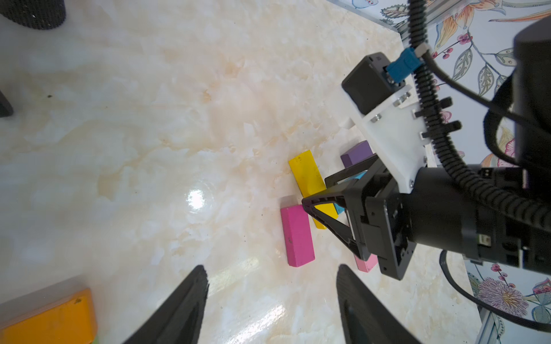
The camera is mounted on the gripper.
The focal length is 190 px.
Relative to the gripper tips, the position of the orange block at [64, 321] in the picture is lower.
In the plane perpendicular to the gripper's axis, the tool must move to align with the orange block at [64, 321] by 127 millimetres left and 42 millimetres down.
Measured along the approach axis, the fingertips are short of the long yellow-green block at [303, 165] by 151 millimetres.
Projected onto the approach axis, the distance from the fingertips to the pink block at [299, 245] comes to 92 millimetres.
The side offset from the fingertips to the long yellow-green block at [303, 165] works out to 37 millimetres right.
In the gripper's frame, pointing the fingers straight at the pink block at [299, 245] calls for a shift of 29 millimetres right and 80 millimetres down.
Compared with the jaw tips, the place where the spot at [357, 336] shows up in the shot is lower.
